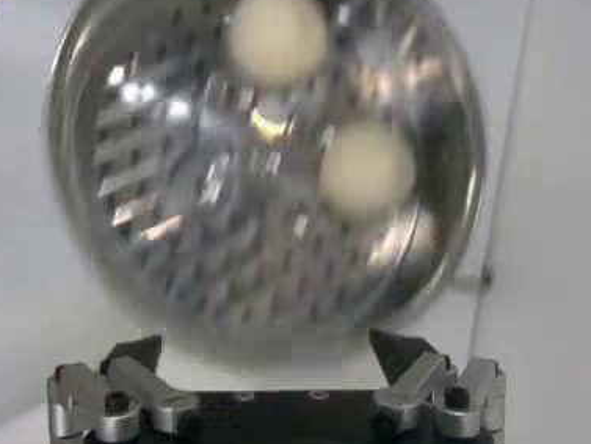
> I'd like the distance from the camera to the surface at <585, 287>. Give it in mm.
Estimated at 630 millimeters.
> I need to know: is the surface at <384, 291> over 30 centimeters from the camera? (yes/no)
Yes
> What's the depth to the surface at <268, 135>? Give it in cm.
Somewhere near 40.1 centimeters.
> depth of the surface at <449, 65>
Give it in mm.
381 millimeters or so.
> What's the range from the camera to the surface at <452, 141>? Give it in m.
It's 0.388 meters away.
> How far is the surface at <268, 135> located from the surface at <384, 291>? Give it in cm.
They're about 14.6 centimeters apart.
